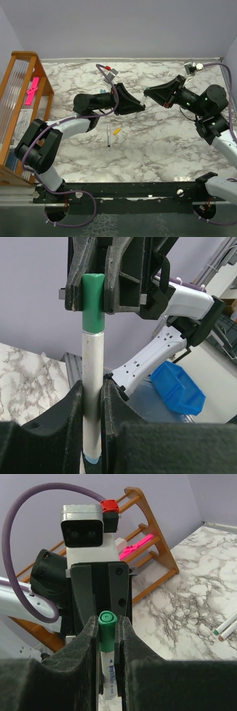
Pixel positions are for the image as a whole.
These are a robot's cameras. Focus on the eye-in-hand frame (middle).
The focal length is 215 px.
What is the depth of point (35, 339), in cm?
73.3
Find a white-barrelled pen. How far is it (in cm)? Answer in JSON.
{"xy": [93, 380], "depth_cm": 12.4}
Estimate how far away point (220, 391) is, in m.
2.22
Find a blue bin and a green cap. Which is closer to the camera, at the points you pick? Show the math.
Blue bin: at (179, 387), depth ≈ 85.0 cm
Green cap: at (93, 304), depth ≈ 11.0 cm
Comparison: 11.0 < 85.0
Closer to the camera: green cap
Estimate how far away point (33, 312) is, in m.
0.68
